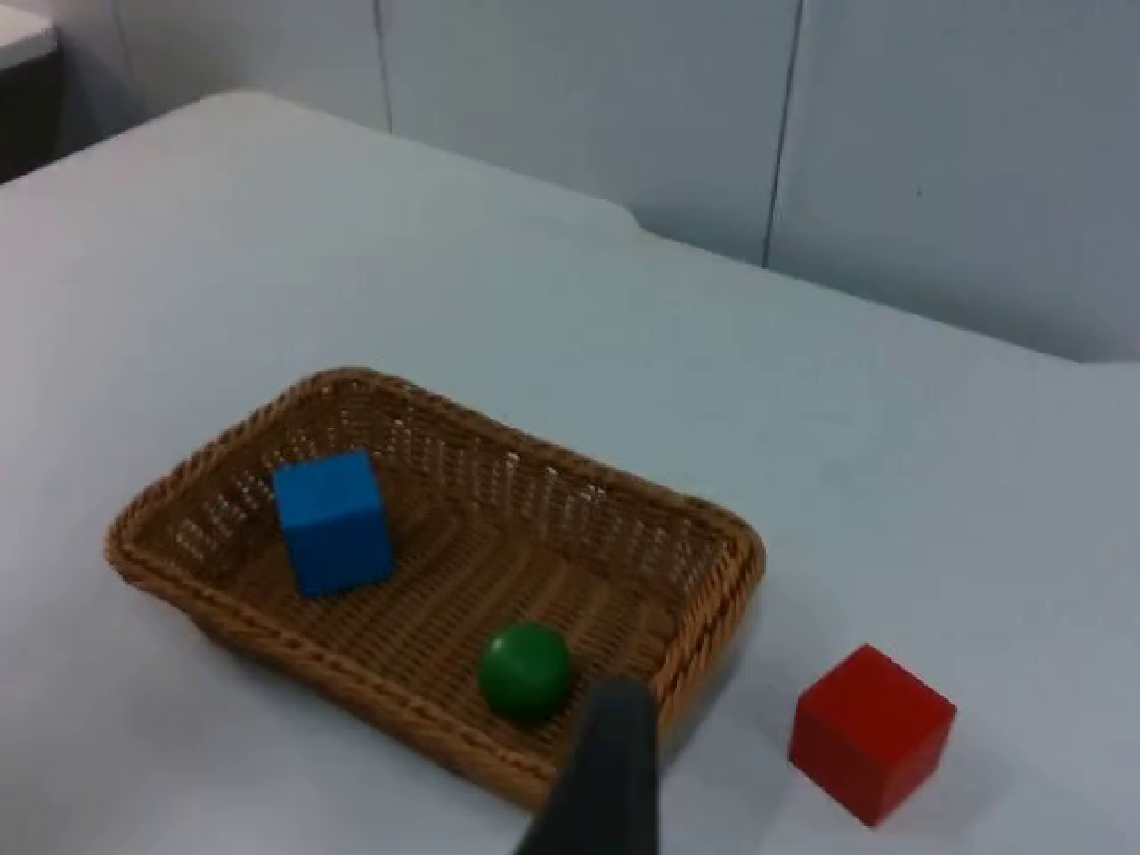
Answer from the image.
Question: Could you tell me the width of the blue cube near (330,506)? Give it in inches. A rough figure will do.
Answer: 2 in

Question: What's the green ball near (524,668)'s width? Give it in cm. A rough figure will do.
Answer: 4 cm

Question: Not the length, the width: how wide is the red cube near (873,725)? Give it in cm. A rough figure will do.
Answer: 6 cm

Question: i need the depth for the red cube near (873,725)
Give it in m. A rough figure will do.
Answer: 0.47 m

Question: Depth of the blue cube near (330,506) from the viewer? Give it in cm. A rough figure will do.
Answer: 55 cm

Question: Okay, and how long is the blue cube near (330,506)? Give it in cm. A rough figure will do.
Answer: 7 cm

